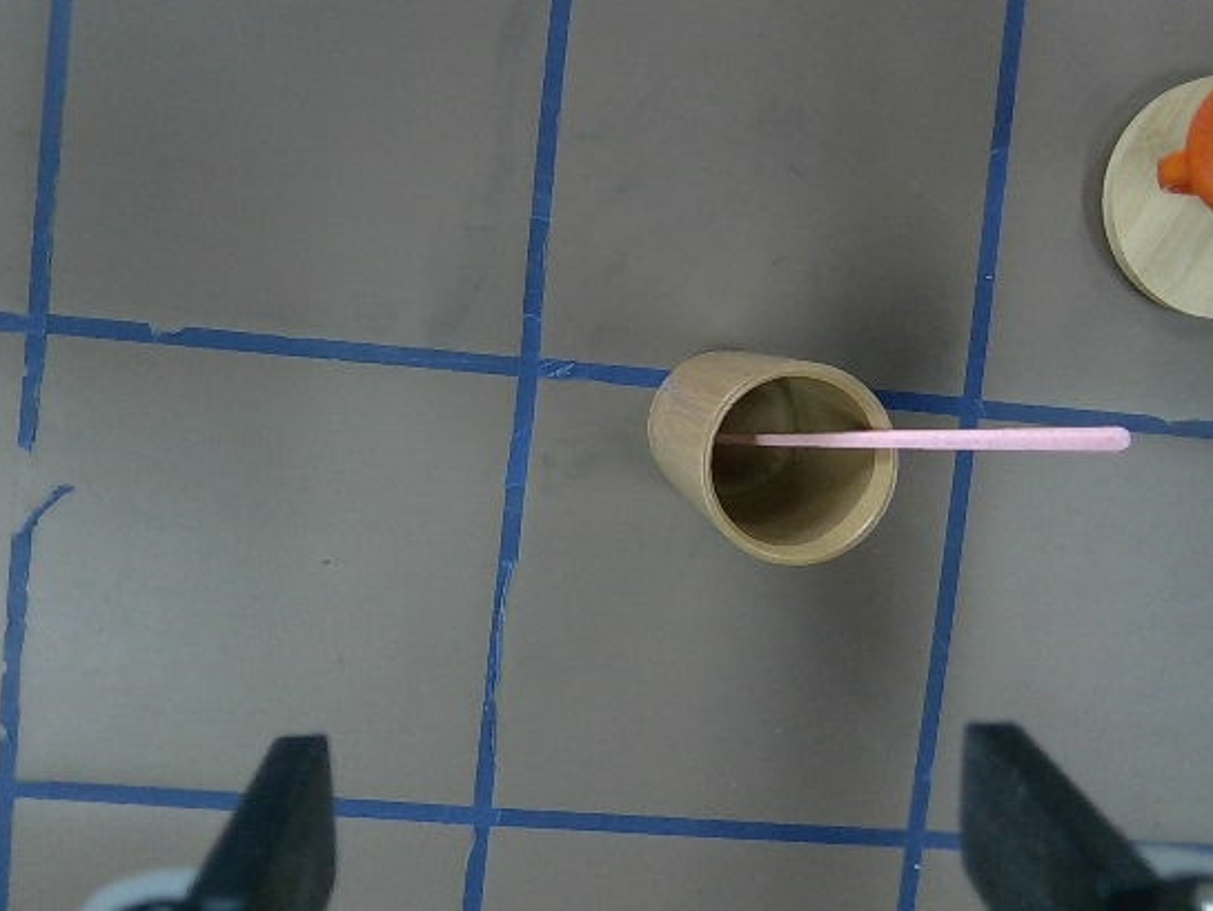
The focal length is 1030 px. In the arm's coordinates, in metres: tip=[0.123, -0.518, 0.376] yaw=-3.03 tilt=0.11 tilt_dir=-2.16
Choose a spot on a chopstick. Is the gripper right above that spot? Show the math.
Chopstick: at (960, 442)
Where the gripper would land: (538, 481)
Offset right in the image ≈ 0.150 m
Offset up in the image ≈ 0.030 m
Image right, in the arm's axes = (cos(yaw), sin(yaw)) = (cos(-3.03), sin(-3.03)) = (-0.994, -0.111)
Image up, in the arm's axes = (-sin(yaw), cos(yaw)) = (0.111, -0.994)
Move = offset right × image right + offset up × image up = 0.150 × (-0.994, -0.111) + 0.030 × (0.111, -0.994) = (-0.146, -0.046) m
Goal = tip + move = (0.123, -0.518) + (-0.146, -0.046) = (-0.023, -0.564) m
Distance to move = √((-0.146)² + (-0.046)²) = 0.153 m
Lined up (within 0.02 m)? 0.153 ≥ 0.02, so no
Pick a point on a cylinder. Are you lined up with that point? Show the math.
Cylinder: at (773, 462)
Where the gripper would land: (538, 481)
Offset right in the image ≈ 0.122 m
Offset up in the image ≈ 0.009 m
Image right, in the arm's axes = (cos(yaw), sin(yaw)) = (cos(-3.03), sin(-3.03)) = (-0.994, -0.111)
Image up, in the arm's axes = (-sin(yaw), cos(yaw)) = (0.111, -0.994)
Move = offset right × image right + offset up × image up = 0.122 × (-0.994, -0.111) + 0.009 × (0.111, -0.994) = (-0.120, -0.022) m
Goal = tip + move = (0.123, -0.518) + (-0.120, -0.022) = (0.003, -0.540) m
Distance to move = √((-0.120)² + (-0.022)²) = 0.122 m
Lined up (within 0.02 m)? 0.122 ≥ 0.02, so no
